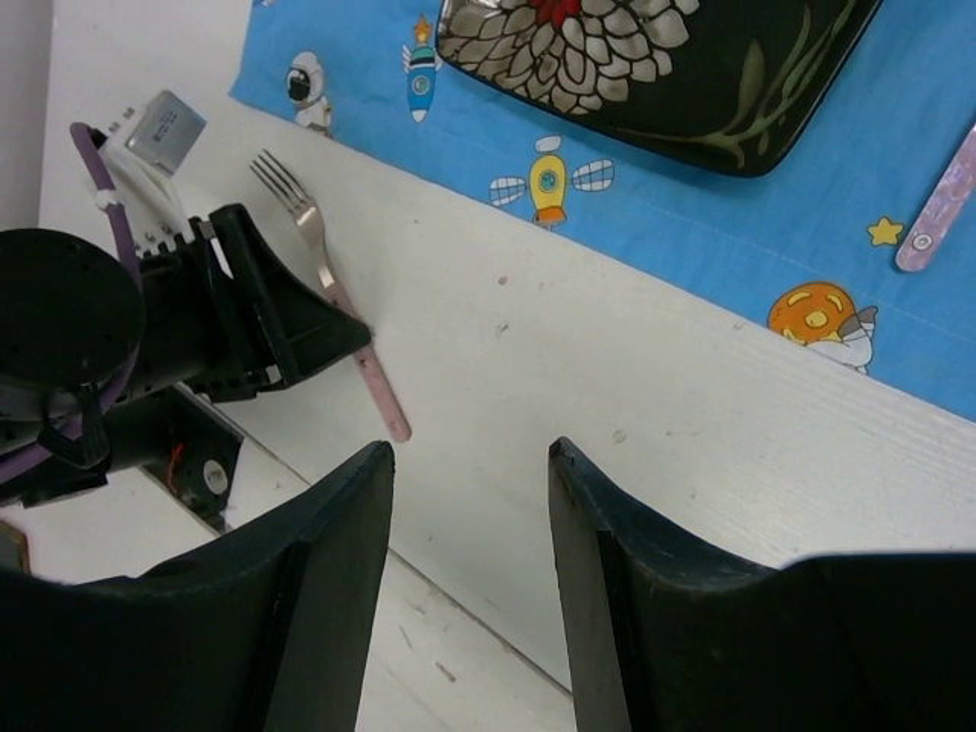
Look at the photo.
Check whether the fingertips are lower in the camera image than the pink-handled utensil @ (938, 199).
yes
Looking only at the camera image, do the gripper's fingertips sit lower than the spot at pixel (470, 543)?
no
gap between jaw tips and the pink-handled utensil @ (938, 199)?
217 millimetres
